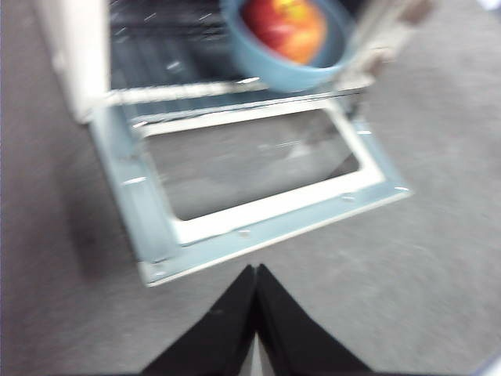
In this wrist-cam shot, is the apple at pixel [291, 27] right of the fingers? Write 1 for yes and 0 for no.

1

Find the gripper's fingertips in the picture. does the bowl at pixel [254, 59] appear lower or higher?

The bowl at pixel [254, 59] is higher in the picture.

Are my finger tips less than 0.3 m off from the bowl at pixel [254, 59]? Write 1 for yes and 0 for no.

1

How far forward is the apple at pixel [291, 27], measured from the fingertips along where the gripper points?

0.253 m along the approach axis.

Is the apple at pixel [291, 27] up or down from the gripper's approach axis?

Move the gripper up.

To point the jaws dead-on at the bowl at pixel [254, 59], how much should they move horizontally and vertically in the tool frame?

You'd move 0.002 m left and 0.068 m up.

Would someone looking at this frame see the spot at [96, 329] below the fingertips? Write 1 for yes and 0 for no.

1.

